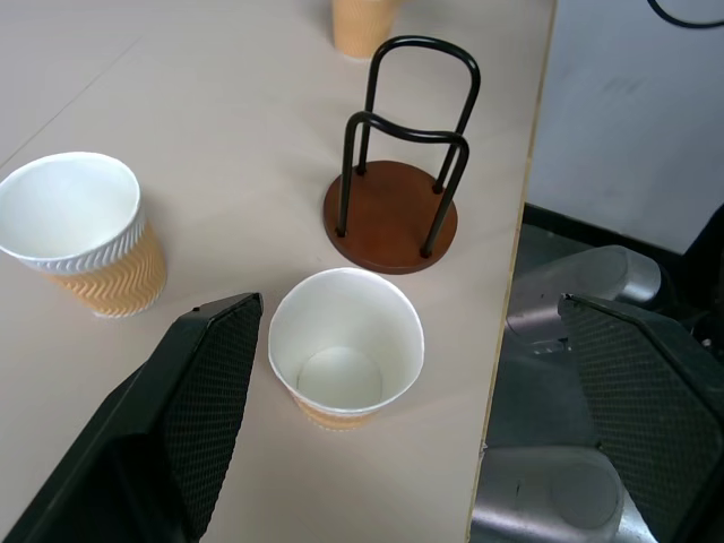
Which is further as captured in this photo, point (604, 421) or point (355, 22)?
point (355, 22)

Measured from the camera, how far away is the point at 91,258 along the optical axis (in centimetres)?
22.0

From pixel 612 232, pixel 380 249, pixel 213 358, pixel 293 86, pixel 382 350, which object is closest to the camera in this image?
pixel 213 358

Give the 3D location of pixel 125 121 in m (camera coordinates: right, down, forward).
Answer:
(-0.207, -0.133, 0.385)

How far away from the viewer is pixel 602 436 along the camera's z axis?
0.09 metres

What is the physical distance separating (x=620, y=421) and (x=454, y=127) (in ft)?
1.23

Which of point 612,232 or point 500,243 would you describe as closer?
point 500,243

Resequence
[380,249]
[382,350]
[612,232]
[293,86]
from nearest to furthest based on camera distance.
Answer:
[382,350] → [380,249] → [293,86] → [612,232]

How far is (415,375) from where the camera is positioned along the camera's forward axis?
197mm

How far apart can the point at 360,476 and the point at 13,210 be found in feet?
0.80

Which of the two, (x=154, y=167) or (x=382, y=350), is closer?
(x=382, y=350)

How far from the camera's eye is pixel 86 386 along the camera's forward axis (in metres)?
0.28

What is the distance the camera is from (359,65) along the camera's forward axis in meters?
0.45

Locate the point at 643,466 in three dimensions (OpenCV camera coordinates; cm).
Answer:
(4.7, 3.3, 7.4)

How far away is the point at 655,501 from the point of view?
0.07 metres

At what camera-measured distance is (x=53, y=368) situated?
0.28 metres

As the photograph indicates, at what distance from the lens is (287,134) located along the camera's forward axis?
393 millimetres

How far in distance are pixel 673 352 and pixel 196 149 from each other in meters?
0.38

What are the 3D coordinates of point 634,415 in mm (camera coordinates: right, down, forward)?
(47, 25, 77)

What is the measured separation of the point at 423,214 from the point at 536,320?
22.6 centimetres

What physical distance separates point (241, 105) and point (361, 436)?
1.004 feet

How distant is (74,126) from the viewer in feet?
1.24

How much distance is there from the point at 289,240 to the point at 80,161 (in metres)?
0.14
